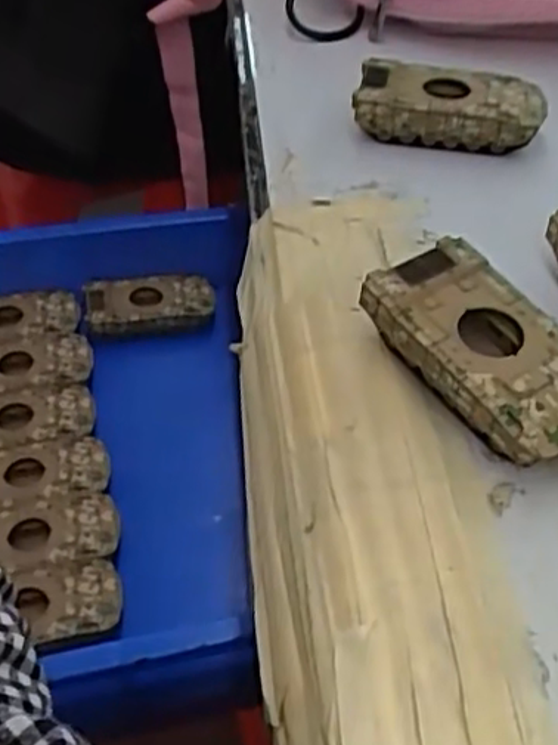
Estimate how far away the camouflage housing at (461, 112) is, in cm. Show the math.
Edge pixels: (352, 97), (544, 120)
Real size ≈ 10.0 cm
Size in the image = √((544 - 352)² + (120 - 97)²) = 193 px
Focal length ≈ 880 px
Distance from the camera = focal length · real size / size in the image = 880 · 10.0 / 193 = 45.6 cm
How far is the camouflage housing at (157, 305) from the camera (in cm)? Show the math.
Edge pixels: (84, 309), (216, 299)
Real size ≈ 10.3 cm
Size in the image = √((216 - 84)² + (309 - 299)²) = 132 px
Distance from the camera = focal length · real size / size in the image = 880 · 10.3 / 132 = 68.7 cm
